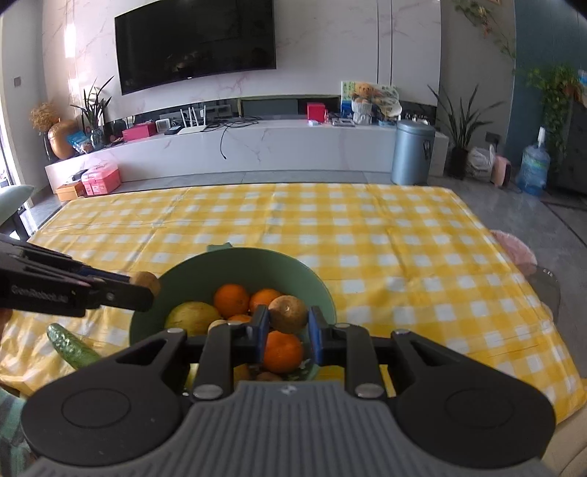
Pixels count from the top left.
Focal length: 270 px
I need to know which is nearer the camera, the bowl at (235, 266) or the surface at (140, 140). bowl at (235, 266)
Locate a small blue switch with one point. Small blue switch not found.
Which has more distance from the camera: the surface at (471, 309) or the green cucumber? surface at (471, 309)
